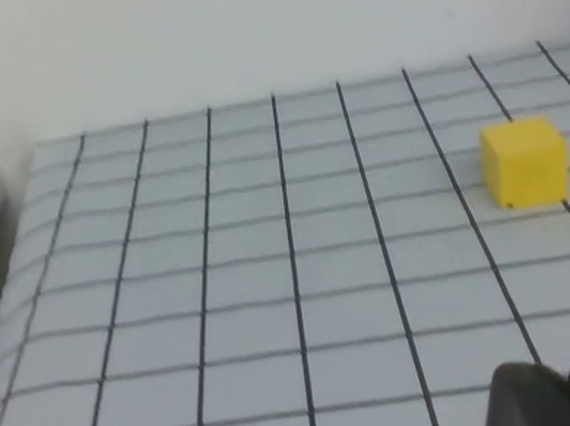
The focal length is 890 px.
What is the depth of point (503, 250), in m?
0.441
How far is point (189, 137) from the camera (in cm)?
62.7
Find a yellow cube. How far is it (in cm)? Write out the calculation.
Location: (523, 152)
Opposite edges: (519, 119), (531, 206)
Apparent span = sqrt((531 - 519)^2 + (206 - 119)^2) = 88 px
Real span: about 4.7 cm
Distance = focal length * real span / apparent span = 890 * 4.7 / 88 = 47.5 cm
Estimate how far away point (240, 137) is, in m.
0.610
